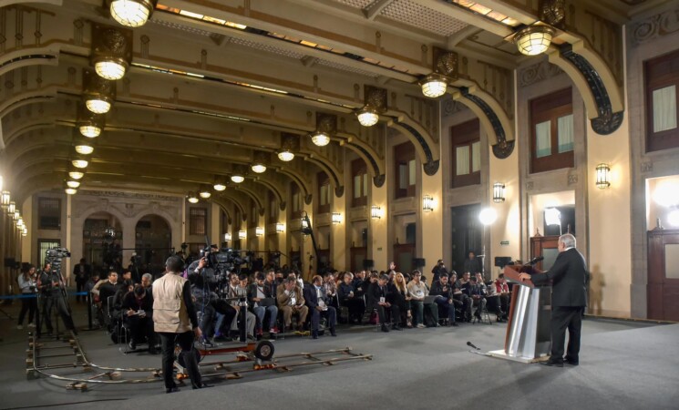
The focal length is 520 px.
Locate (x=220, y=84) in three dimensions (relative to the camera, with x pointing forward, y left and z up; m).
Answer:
(12.59, 2.87, 2.91)

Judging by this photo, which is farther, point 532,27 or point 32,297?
point 32,297

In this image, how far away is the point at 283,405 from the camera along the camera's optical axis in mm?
4508

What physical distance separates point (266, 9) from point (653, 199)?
8694mm

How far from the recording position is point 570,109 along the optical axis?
1255cm

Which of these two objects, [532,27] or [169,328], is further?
[532,27]

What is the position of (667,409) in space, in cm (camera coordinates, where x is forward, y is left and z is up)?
(427, -268, -167)

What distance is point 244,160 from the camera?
70.5 ft

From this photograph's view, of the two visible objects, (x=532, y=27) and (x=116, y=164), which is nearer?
(x=532, y=27)

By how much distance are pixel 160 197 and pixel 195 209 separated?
2479mm

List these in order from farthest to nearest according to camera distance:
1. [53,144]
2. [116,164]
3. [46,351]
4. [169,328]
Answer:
[116,164] > [53,144] > [46,351] > [169,328]

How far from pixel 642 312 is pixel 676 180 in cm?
277

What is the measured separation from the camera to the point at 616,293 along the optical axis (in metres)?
11.2

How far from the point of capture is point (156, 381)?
6.25m

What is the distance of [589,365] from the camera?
5926 millimetres

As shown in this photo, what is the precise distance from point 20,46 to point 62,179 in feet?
62.6

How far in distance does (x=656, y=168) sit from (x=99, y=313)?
40.7 ft

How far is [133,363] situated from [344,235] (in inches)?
517

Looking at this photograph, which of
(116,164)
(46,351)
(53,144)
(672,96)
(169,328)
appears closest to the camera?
(169,328)

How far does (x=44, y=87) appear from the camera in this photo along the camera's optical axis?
12109 millimetres

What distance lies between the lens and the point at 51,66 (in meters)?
12.2

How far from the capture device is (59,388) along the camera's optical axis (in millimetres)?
6133

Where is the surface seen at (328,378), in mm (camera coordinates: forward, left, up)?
(5449, 114, -1808)
